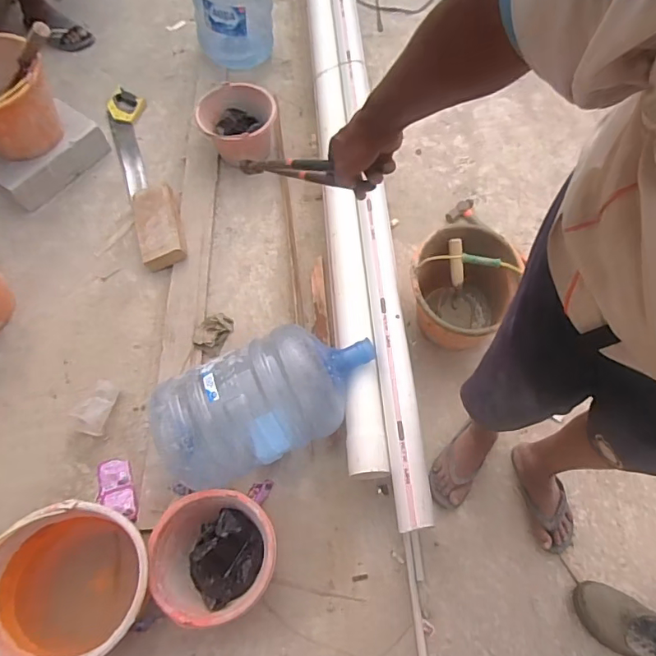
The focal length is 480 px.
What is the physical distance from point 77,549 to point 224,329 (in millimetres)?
615

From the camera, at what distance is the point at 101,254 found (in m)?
1.525

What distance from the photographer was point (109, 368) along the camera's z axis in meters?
1.334

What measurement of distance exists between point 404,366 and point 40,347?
100.5 centimetres

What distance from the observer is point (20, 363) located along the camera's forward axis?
1376 mm

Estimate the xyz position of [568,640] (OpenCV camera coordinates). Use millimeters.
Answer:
(549, 711, 1040)

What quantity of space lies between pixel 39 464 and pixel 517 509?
3.824 feet

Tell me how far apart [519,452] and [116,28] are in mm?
2176

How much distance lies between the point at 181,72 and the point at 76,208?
2.214ft

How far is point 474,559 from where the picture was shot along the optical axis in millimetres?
1118

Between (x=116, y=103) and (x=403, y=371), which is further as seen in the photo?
(x=116, y=103)

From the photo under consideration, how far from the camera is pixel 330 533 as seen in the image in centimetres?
114.0

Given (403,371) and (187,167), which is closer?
(403,371)

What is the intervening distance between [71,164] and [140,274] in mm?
473

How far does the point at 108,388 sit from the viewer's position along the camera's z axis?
1.279 m

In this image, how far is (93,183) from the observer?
1658 millimetres

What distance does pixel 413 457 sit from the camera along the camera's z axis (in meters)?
1.016

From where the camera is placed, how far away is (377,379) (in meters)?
1.097

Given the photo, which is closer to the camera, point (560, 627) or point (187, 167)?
point (560, 627)

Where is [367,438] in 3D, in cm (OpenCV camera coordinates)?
(9.2, 24.4, 105.3)

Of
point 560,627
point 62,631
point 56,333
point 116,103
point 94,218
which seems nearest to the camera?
point 62,631

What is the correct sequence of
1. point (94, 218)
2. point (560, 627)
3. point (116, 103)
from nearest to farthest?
1. point (560, 627)
2. point (94, 218)
3. point (116, 103)

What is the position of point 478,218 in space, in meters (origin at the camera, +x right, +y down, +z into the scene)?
(0.495, -0.357, 1.549)
